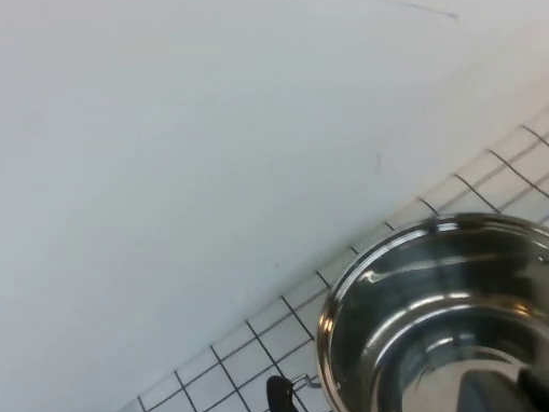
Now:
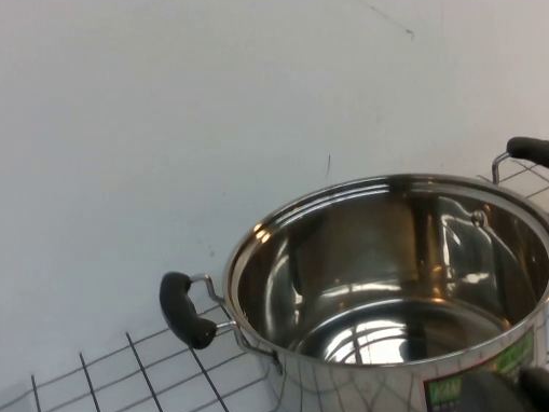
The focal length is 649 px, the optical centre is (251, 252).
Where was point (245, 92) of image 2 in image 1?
[293, 139]
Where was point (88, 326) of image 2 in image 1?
[179, 353]
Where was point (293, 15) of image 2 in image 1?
[333, 60]
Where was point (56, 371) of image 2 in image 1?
[160, 396]
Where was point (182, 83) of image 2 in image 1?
[234, 151]
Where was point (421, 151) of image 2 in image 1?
[465, 131]
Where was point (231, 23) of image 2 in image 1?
[274, 88]
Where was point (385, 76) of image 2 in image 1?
[427, 80]
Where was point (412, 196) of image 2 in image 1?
[471, 238]
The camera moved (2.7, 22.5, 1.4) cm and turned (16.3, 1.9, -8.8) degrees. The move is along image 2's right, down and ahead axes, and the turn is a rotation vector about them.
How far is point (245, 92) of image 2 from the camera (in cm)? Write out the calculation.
In image 1: (293, 139)
Lens distortion: small
Without the rotation = (293, 139) rotated by (-16.3, -1.9, 8.8) degrees = (274, 330)
Disparity in y = 330 - 92 = 238 px
Pixels from centre = 330 - 252 = 78 px
Depth = (focal length * move down - pixels from centre * move ahead) / disparity = (649 * 22.5 - 78 * 1.4) / 238 = (14602.5 - 109.2) / 238 = 14493.3 / 238 = 60.9 cm
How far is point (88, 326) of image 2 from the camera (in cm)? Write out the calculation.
In image 1: (179, 353)
Lens distortion: small
Without the rotation = (179, 353) rotated by (-16.3, -1.9, 8.8) degrees = (119, 541)
Disparity in y = 541 - 326 = 215 px
Pixels from centre = 541 - 252 = 289 px
Depth = (focal length * move down - pixels from centre * move ahead) / disparity = (649 * 22.5 - 289 * 1.4) / 215 = (14602.5 - 404.6) / 215 = 14197.9 / 215 = 66.0 cm
